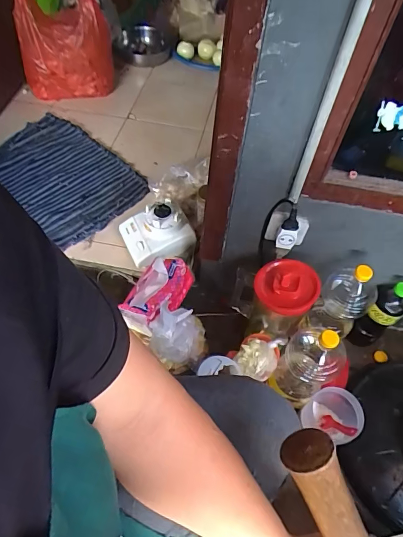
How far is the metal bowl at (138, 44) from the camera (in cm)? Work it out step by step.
Edges: (113, 47), (171, 48)
Physical size ≈ 21.8 cm
Apparent size = √((171 - 113)² + (48 - 47)²) = 58 px
Focal length ≈ 380 px
Depth = focal length × physical size / apparent size = 380 × 21.8 / 58 = 142.8 cm
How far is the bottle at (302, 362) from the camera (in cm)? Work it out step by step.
Edges: (335, 331), (280, 395)
Physical size ≈ 16.7 cm
Apparent size = √((335 - 280)² + (395 - 331)²) = 84 px
Depth = focal length × physical size / apparent size = 380 × 16.7 / 84 = 75.5 cm
